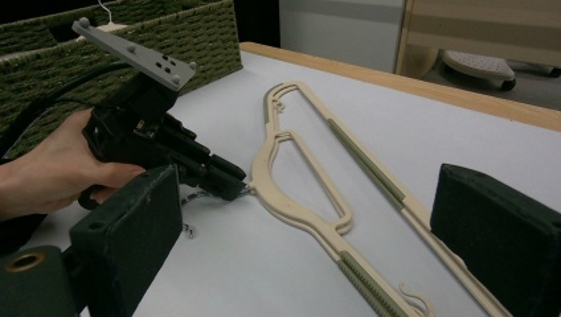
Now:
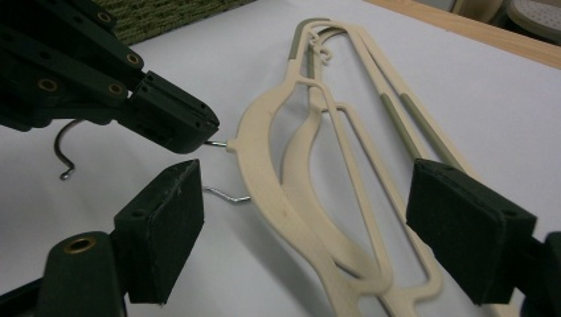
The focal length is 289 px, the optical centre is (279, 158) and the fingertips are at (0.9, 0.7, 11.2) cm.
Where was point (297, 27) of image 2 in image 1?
[263, 97]
